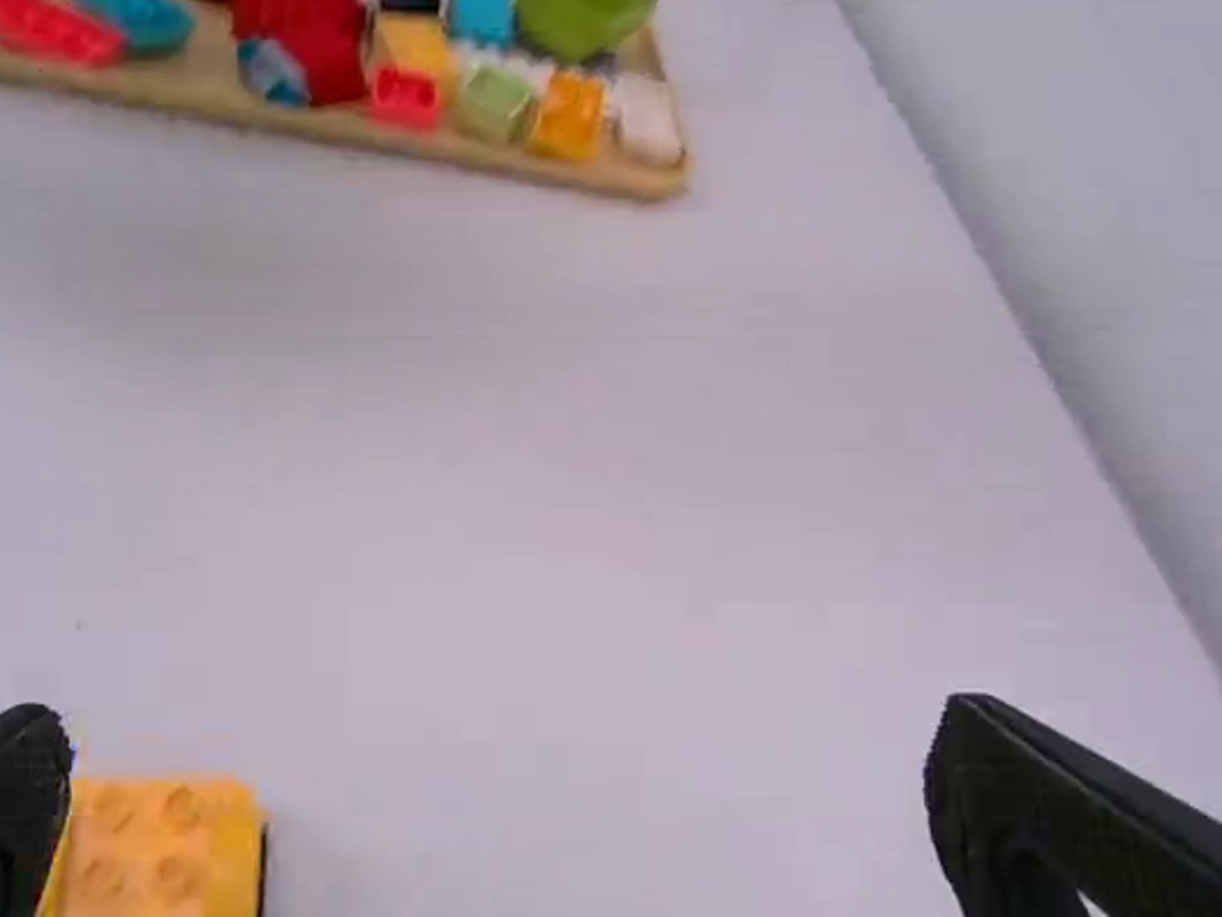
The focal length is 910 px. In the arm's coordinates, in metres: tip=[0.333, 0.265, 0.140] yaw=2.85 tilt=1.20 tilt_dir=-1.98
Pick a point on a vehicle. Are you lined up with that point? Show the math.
Vehicle: pixel (160, 871)
Going straight down, the gripper lands: below the picture
Error right in the picture ~ -0.042 m
Error up in the picture ~ 0.024 m
Picture right, in the arm's axes = (cos(yaw), sin(yaw)) = (cos(2.85), sin(2.85)) = (-0.958, 0.287)
Picture up, in the arm's axes = (-sin(yaw), cos(yaw)) = (-0.287, -0.958)
Move = error right * picture right + error up * picture up = -0.042 * (-0.958, 0.287) + 0.024 * (-0.287, -0.958) = (0.033, -0.035) m
New position = tip + move = (0.333, 0.265) + (0.033, -0.035) = (0.366, 0.230) m
Distance to move = sqrt(0.033**2 + (-0.035)**2) = 0.048 m
Lined up (within 0.02 m)? 0.048 >= 0.02, so no
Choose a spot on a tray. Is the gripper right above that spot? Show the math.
Tray: pixel (292, 121)
Going straight down, the gripper lands: below the picture
Error right in the picture ~ -0.058 m
Error up in the picture ~ 0.347 m
Picture right, in the arm's axes = (cos(yaw), sin(yaw)) = (cos(2.85), sin(2.85)) = (-0.958, 0.287)
Picture up, in the arm's axes = (-sin(yaw), cos(yaw)) = (-0.287, -0.958)
Move = error right * picture right + error up * picture up = -0.058 * (-0.958, 0.287) + 0.347 * (-0.287, -0.958) = (-0.044, -0.349) m
New position = tip + move = (0.333, 0.265) + (-0.044, -0.349) = (0.289, -0.084) m
Distance to move = sqrt((-0.044)**2 + (-0.349)**2) = 0.352 m
Lined up (within 0.02 m)? 0.352 >= 0.02, so no
